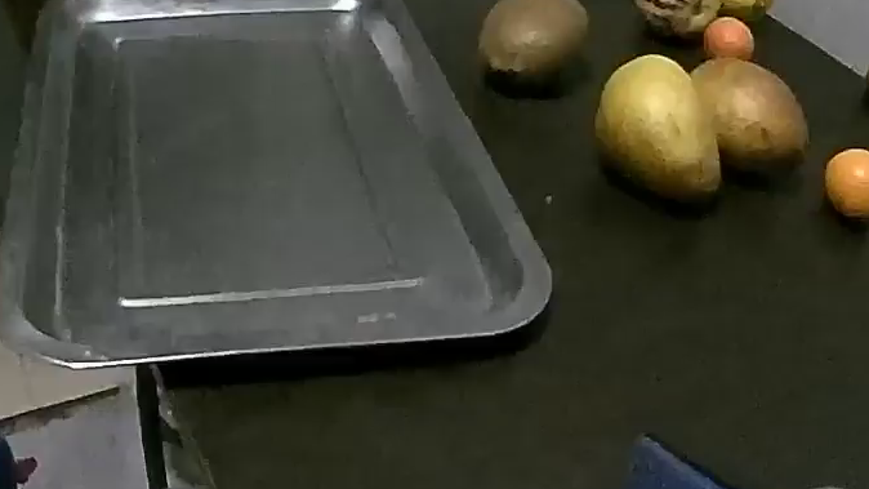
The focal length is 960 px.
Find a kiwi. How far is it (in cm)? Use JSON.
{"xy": [533, 38], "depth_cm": 47.4}
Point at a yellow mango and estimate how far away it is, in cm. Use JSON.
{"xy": [658, 128], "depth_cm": 40.0}
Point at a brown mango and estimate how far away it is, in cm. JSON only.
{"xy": [752, 115], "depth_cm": 41.7}
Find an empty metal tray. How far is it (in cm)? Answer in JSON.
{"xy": [262, 164], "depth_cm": 43.4}
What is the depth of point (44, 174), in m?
0.401
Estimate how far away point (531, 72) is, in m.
0.477
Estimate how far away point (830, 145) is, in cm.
47.7
